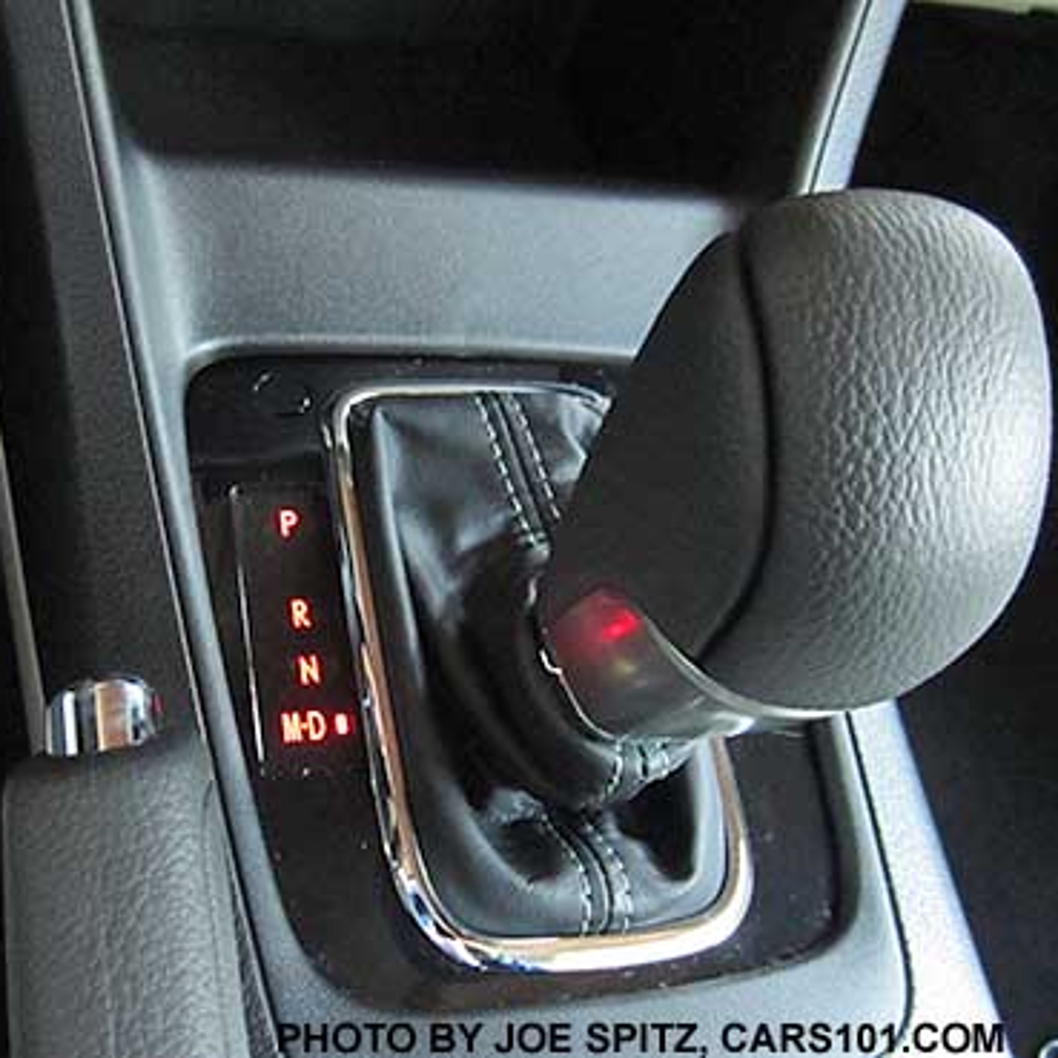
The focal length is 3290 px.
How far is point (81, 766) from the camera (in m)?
0.584
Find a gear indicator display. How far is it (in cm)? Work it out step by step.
Position in the image: (293, 629)
Endpoints: (276, 485), (313, 769)
Apparent span = √((313 - 276)² + (769 - 485)²) = 286 px
Real span ≈ 5.9 cm
Distance from the camera = focal length · real span / apparent span = 3290 · 5.9 / 286 = 67.9 cm
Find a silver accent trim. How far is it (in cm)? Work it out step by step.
Position in the image: (397, 789)
Endpoints: (334, 411), (609, 967)
Apparent span = √((609 - 334)² + (967 - 411)²) = 620 px
Real span ≈ 12.5 cm
Distance from the camera = focal length · real span / apparent span = 3290 · 12.5 / 620 = 66.3 cm
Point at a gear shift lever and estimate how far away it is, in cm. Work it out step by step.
Position in the image: (686, 566)
Endpoints: (399, 887), (1002, 239)
Apparent span = √((1002 - 399)² + (887 - 239)²) = 885 px
Real span ≈ 15.9 cm
Distance from the camera = focal length · real span / apparent span = 3290 · 15.9 / 885 = 59.1 cm
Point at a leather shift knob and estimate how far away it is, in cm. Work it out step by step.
Position in the image: (807, 474)
Endpoints: (612, 732), (990, 227)
Apparent span = √((990 - 612)² + (732 - 227)²) = 631 px
Real span ≈ 10.9 cm
Distance from the camera = focal length · real span / apparent span = 3290 · 10.9 / 631 = 56.8 cm
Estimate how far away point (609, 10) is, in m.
0.809
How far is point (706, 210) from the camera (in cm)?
75.8
